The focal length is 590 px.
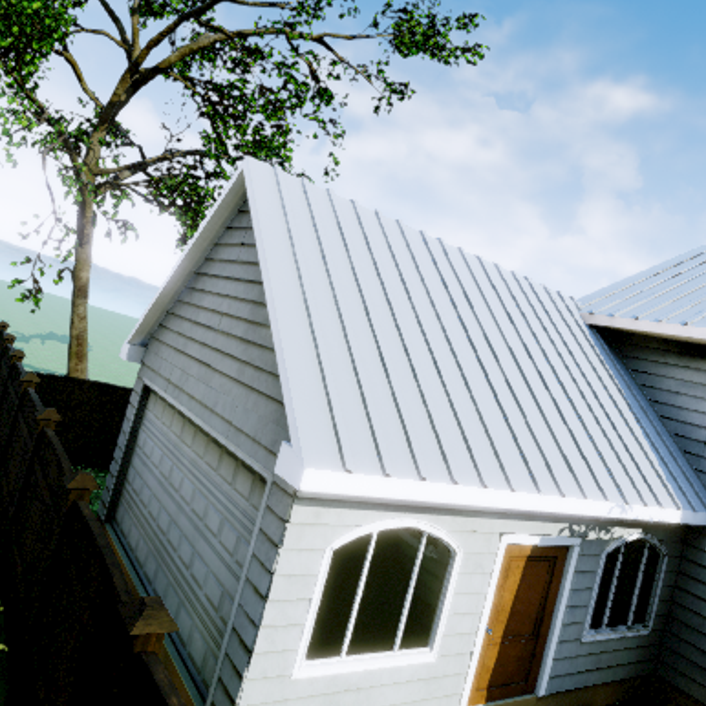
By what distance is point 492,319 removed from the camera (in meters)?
9.42

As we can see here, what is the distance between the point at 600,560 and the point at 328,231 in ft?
20.6

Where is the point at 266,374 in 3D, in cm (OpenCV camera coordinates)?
(-100, 21, 680)

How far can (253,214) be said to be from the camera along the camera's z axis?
24.1 feet

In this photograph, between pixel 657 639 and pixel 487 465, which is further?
pixel 657 639

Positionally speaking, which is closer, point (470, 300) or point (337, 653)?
point (337, 653)

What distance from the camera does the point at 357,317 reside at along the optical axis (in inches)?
281

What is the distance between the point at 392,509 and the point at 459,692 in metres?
2.85

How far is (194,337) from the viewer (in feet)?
29.0

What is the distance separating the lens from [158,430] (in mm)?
9553

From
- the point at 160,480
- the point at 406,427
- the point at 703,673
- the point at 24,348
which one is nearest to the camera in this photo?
the point at 406,427

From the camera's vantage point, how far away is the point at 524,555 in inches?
314

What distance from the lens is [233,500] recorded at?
23.0ft

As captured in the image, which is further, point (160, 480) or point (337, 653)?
point (160, 480)

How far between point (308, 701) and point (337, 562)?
4.60 feet

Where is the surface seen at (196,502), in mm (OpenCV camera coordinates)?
(-2023, 1895, 7806)

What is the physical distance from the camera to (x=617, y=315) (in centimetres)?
1149

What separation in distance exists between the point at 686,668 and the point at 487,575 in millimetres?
5117

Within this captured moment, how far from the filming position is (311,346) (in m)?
6.27

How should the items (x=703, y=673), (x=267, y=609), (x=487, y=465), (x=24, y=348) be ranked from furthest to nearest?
(x=24, y=348) → (x=703, y=673) → (x=487, y=465) → (x=267, y=609)

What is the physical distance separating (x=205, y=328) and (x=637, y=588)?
801 centimetres

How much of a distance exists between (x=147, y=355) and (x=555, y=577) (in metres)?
7.47

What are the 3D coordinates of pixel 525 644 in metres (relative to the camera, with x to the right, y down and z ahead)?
(2.37, 3.94, 8.33)
